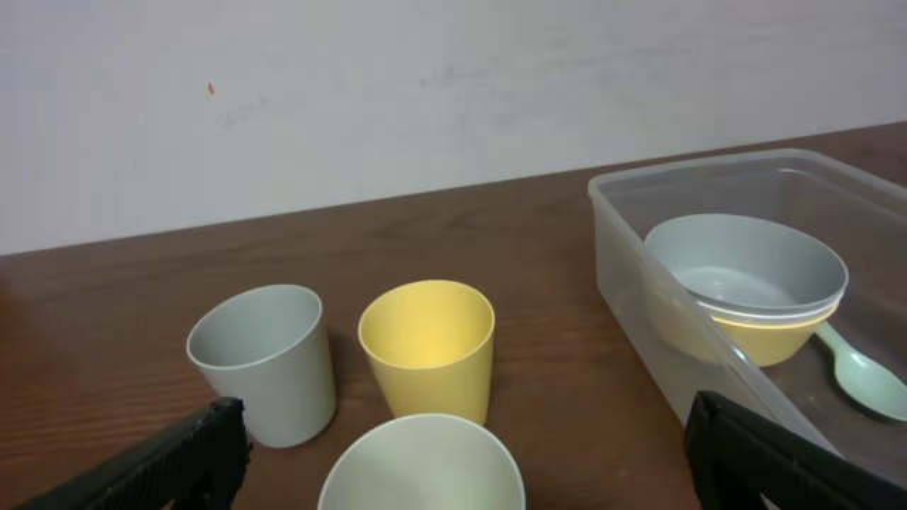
(1) To slide the pale round plastic cup at pixel (257, 344) to the horizontal centre of the photo, which way should it move, left or right?
Solution: right
(2) Drawing a vertical divider line midway between the yellow cup at pixel (427, 325) and the pale round plastic cup at pixel (257, 344), which side of it is the pale round plastic cup at pixel (257, 344) on, left or right?
Solution: left
